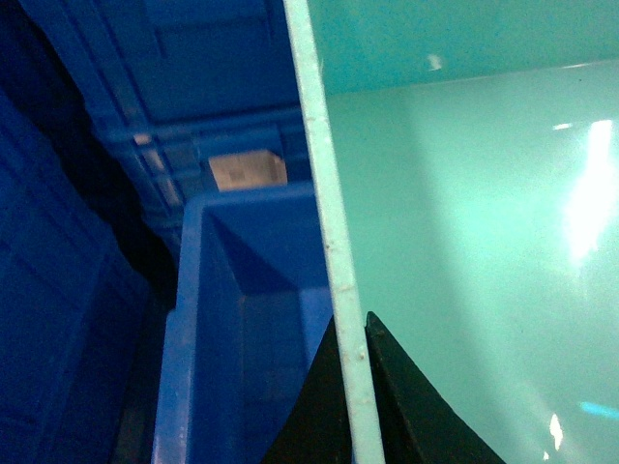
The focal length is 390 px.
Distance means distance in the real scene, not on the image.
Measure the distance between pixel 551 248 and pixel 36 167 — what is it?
0.466m

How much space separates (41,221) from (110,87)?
0.160 metres

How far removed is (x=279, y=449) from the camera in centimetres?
6.1

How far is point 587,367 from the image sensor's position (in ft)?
0.493

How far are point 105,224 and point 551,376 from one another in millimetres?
548

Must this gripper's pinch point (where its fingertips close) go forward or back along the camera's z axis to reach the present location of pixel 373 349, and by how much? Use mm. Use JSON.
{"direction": "back", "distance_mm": 20}

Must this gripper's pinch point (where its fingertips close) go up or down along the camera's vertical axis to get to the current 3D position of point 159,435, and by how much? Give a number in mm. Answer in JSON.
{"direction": "down", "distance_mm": 90}

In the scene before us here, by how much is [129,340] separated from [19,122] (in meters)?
0.336

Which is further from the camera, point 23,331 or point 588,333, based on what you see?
point 23,331

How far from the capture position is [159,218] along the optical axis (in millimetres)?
543

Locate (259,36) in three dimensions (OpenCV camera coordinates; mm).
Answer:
(-56, -200, 380)

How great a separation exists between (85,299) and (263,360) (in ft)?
0.808

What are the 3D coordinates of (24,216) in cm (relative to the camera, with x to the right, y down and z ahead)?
(-29.1, -2.6, 39.0)

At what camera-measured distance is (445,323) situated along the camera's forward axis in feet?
0.498

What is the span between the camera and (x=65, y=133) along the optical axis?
1.532 ft

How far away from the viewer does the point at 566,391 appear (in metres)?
0.147

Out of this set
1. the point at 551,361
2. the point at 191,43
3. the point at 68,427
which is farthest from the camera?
the point at 68,427

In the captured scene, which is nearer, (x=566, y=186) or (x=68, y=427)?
(x=566, y=186)

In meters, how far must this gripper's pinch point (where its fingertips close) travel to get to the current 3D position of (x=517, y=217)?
0.104

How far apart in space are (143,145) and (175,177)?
0.058m

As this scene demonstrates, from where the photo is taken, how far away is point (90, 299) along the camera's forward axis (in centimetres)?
49.5

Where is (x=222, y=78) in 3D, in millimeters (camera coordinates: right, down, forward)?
(-98, -170, 407)

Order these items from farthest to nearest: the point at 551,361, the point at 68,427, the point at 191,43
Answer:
the point at 68,427 > the point at 191,43 > the point at 551,361

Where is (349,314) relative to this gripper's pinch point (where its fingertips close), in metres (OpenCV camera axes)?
(-0.003, -0.009, -0.027)

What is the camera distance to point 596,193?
0.168 meters

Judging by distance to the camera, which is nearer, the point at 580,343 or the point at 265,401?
the point at 580,343

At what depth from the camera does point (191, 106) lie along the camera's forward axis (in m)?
0.425
